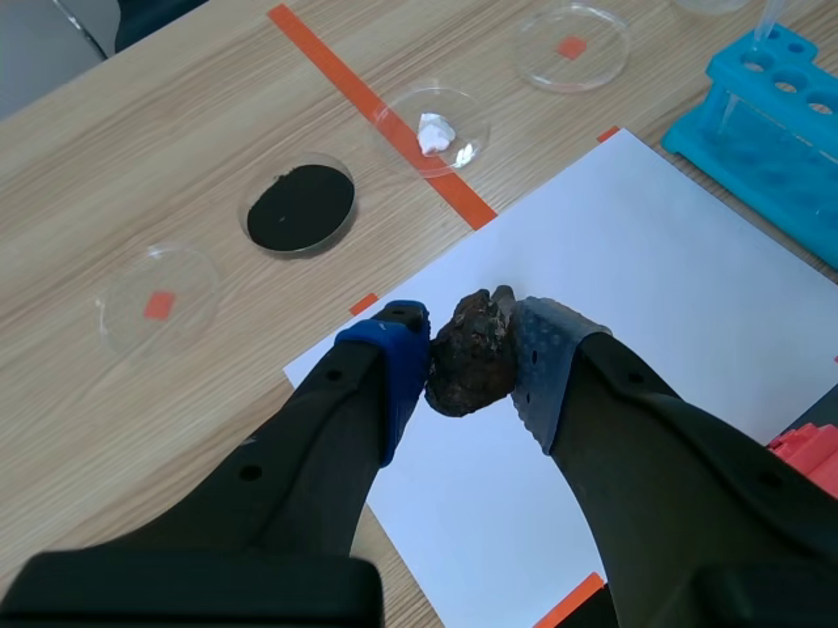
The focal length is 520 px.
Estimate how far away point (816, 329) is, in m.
0.296
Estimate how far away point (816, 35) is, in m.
0.385
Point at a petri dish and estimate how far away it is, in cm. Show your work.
Pixel: (571, 46)
Endpoints: (515, 47), (629, 47)
Apparent span = 629 − 515 = 114 px
Actual span ≈ 8.9 cm
Distance from the camera = focal length × actual span ÷ apparent span = 520 × 8.9 ÷ 114 = 40.6 cm
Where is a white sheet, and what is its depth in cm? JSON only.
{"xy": [618, 238], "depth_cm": 33.7}
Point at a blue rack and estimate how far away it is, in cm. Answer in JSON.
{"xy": [761, 134], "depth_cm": 33.9}
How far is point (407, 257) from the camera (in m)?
0.354
